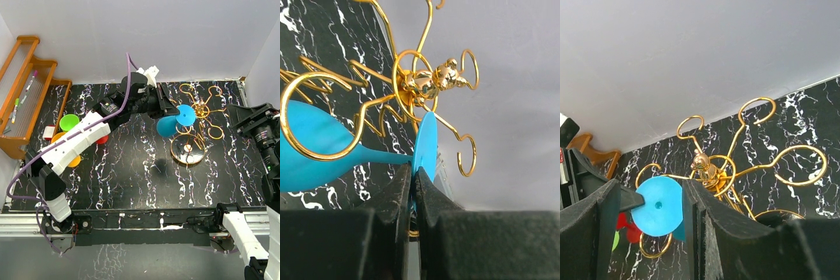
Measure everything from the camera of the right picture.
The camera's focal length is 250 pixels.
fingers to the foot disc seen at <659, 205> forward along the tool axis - 7.4 cm
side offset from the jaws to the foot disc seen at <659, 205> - 0.2 cm right
